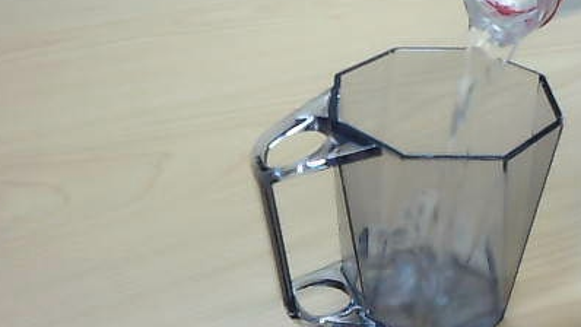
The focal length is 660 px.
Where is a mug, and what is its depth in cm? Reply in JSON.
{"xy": [440, 191], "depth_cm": 20.9}
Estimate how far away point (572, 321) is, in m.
0.279
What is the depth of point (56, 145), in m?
0.385
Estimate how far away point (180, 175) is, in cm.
36.2
